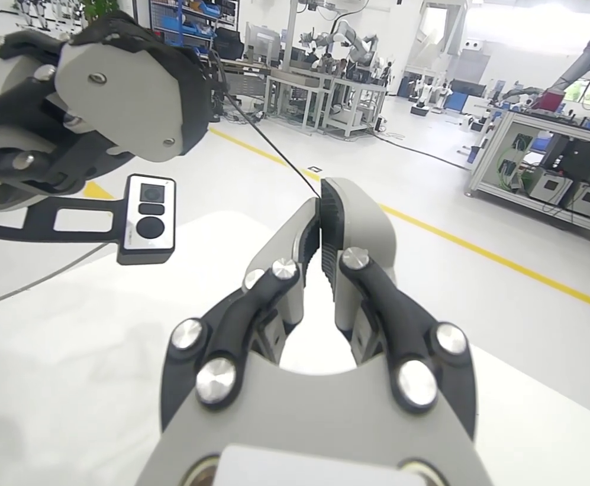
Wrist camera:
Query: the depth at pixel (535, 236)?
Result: I'd estimate 7.0 feet.
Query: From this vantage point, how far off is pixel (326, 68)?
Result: Around 11.1 feet.
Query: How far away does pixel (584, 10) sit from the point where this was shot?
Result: It's 11.5 feet away.
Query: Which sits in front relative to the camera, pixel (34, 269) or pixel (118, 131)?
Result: It's pixel (118, 131).
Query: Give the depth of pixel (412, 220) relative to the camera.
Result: Somewhere near 6.7 feet.
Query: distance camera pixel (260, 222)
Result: The depth is 5.7 feet.
